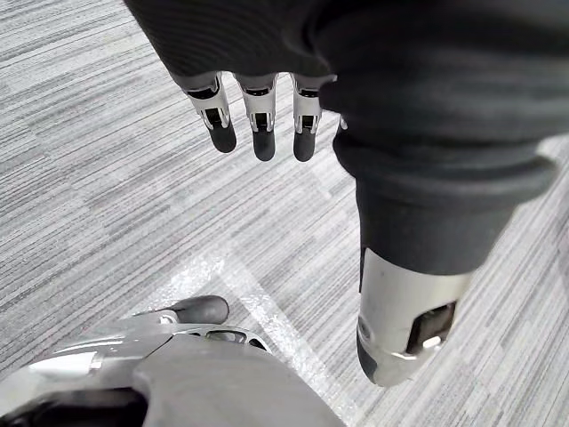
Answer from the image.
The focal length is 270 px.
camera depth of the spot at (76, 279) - 50 cm
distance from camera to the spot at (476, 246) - 6 cm
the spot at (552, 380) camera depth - 74 cm
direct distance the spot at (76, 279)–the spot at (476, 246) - 63 cm
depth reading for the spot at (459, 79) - 5 cm
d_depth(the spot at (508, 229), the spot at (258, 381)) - 64 cm
